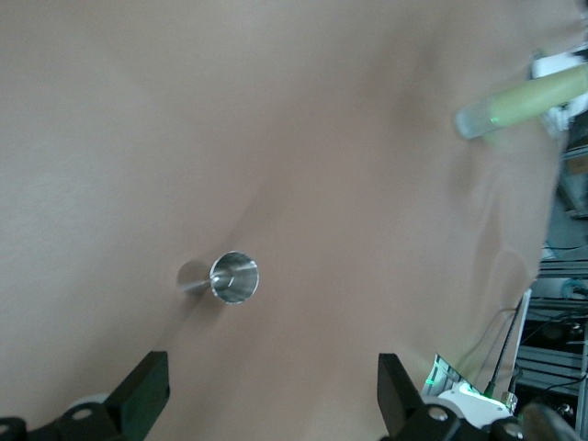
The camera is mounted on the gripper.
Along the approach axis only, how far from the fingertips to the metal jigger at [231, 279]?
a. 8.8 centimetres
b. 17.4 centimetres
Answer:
b. 17.4 centimetres
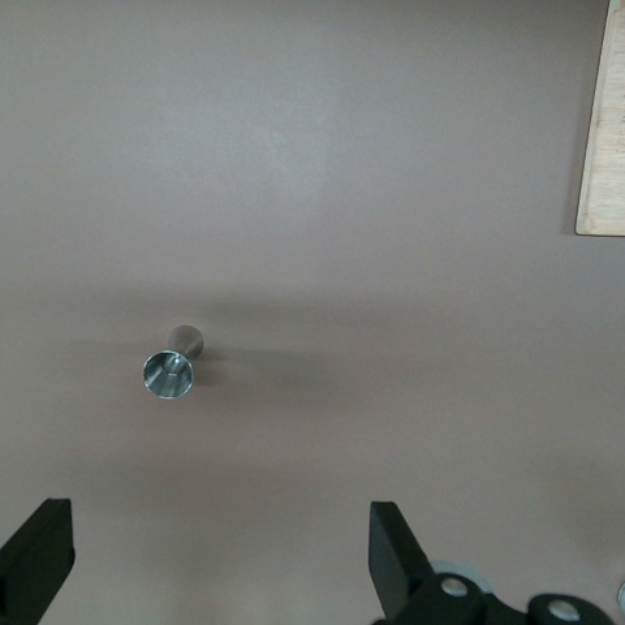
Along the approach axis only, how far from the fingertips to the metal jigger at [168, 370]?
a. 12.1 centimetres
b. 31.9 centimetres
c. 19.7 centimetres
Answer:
b. 31.9 centimetres
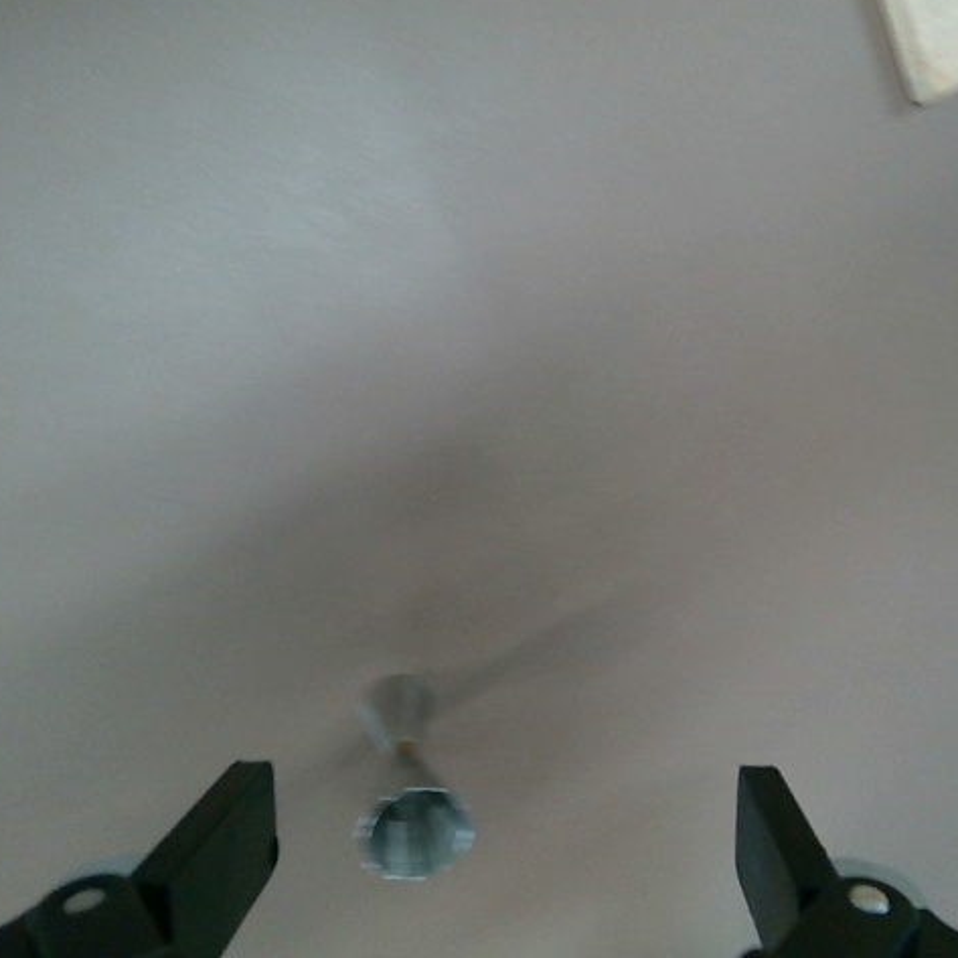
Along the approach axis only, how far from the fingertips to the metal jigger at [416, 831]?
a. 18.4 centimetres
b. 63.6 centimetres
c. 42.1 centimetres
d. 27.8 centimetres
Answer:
a. 18.4 centimetres
